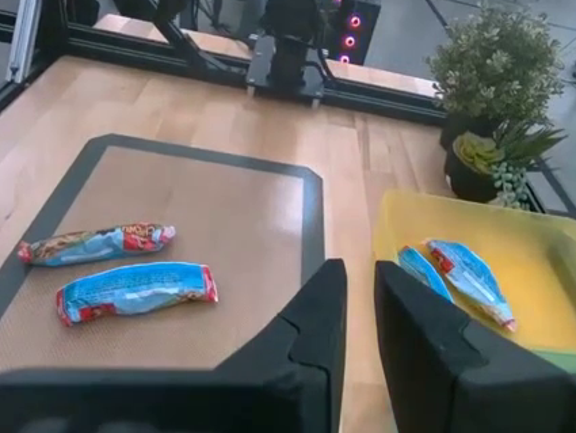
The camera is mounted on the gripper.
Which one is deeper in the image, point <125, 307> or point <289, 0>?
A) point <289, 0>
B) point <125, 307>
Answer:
A
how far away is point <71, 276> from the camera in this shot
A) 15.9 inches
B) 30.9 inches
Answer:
A
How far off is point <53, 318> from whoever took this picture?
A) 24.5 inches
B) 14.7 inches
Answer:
B
